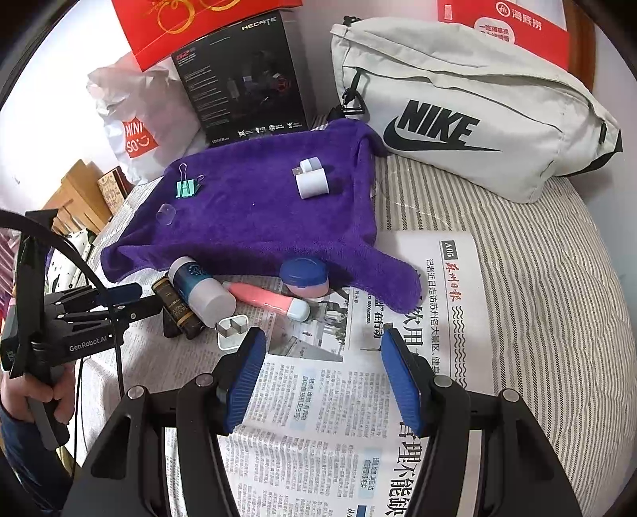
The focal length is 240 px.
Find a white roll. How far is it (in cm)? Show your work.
Position in the image: (313, 183)
Edge pixels: (309, 171), (315, 195)
Size in the image = √((315 - 309)² + (195 - 171)²) = 25 px
Real size ≈ 2.7 cm
Distance from the camera = focal length · real size / size in the image = 240 · 2.7 / 25 = 25.9 cm
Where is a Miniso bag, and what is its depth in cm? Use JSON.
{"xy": [139, 131], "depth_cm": 28.9}
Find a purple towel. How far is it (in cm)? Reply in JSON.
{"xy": [259, 214], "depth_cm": 26.8}
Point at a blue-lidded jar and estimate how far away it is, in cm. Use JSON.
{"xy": [304, 276], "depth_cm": 17.9}
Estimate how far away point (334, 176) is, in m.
0.284
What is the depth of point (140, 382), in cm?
17.5
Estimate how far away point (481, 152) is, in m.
0.203
